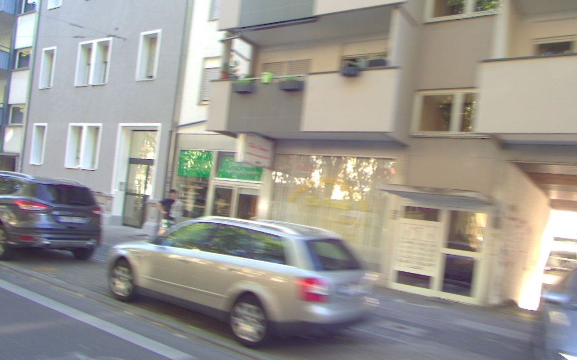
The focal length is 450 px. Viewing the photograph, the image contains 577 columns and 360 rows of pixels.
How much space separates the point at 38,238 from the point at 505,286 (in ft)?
33.3

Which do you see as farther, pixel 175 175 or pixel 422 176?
pixel 175 175

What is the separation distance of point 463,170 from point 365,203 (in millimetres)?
2699

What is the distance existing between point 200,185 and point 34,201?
803 centimetres

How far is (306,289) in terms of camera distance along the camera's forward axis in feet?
16.3

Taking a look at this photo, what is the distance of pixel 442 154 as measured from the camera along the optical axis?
1061cm

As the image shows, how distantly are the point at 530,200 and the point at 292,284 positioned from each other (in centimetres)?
974

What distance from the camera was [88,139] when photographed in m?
19.8

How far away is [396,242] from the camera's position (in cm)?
1095

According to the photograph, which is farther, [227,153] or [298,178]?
[227,153]

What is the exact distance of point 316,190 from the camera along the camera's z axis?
12759mm

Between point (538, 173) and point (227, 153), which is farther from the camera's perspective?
point (227, 153)

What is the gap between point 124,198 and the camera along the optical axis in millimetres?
18391

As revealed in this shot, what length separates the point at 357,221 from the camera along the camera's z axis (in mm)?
11724

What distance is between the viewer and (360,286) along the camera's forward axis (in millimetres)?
5587

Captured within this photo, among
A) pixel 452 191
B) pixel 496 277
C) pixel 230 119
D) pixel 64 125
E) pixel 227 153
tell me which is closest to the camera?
pixel 496 277

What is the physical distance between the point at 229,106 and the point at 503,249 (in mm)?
8039

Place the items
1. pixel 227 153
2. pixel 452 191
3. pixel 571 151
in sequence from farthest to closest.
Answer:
1. pixel 227 153
2. pixel 452 191
3. pixel 571 151

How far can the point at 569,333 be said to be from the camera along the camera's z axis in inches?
156

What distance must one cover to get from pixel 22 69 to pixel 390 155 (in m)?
20.8

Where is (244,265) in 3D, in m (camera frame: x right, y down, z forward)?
(-0.52, 1.00, 5.52)

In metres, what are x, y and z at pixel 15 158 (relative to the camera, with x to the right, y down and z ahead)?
(-12.94, -0.92, 23.43)

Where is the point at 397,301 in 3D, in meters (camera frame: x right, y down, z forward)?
(2.30, 2.47, 9.20)
